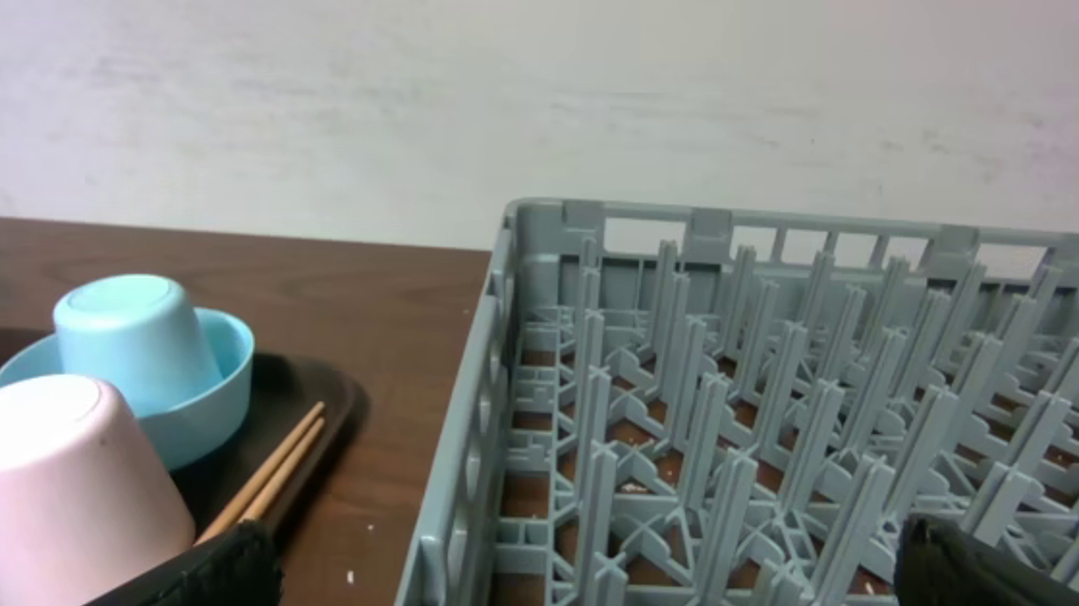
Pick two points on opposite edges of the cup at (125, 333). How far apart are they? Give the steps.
Real span ≈ 7.2 cm
Opposite edges: (103, 281), (158, 411)
Apparent span = sqrt((158 - 103)^2 + (411 - 281)^2) = 141 px
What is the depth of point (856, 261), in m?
0.486
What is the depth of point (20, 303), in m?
0.461
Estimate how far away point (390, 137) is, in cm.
54.2
